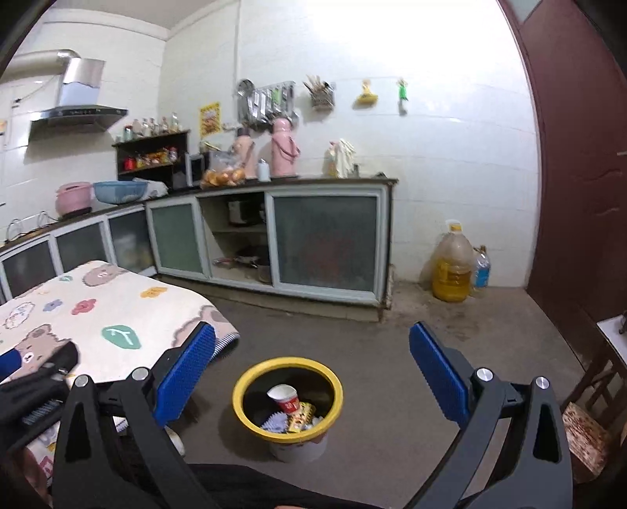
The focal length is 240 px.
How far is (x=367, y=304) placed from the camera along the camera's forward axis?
3.940ft

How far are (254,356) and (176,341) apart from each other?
2.480ft

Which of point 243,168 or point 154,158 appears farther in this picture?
point 154,158

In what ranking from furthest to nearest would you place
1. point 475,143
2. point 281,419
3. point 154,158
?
point 154,158 > point 475,143 > point 281,419

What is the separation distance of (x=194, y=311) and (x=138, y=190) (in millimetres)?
1652

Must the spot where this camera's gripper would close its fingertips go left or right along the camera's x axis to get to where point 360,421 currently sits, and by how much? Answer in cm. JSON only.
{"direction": "right", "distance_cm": 16.0}

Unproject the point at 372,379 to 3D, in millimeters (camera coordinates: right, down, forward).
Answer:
(237, 501, 858)

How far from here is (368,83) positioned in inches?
52.06

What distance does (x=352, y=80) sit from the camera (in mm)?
1346

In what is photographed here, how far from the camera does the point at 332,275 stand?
1261mm

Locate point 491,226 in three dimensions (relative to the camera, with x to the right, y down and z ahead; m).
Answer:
(1.251, -0.197, 1.348)

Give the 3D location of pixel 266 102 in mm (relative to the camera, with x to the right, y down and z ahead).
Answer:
(-360, -1173, 1561)

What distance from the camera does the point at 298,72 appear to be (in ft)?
4.699

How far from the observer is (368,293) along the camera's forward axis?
121.3 centimetres

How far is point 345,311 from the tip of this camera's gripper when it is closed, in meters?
1.198

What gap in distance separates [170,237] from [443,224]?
6.413ft

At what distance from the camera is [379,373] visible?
2.903 feet

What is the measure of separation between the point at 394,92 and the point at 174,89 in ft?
7.075

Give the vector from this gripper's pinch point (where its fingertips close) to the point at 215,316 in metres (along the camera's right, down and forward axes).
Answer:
(-0.197, 0.086, 0.315)

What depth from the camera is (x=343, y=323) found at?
1.266 m

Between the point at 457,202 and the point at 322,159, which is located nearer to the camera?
the point at 457,202

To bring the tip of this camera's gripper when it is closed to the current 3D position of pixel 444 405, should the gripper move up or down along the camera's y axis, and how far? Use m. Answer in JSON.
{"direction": "down", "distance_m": 0.022}

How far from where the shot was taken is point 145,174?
6.297 ft

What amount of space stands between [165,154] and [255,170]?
3.877ft

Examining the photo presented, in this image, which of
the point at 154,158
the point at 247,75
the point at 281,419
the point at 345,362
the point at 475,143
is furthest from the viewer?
the point at 154,158

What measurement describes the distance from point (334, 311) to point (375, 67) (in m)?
1.644

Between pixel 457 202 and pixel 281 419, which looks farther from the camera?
pixel 457 202
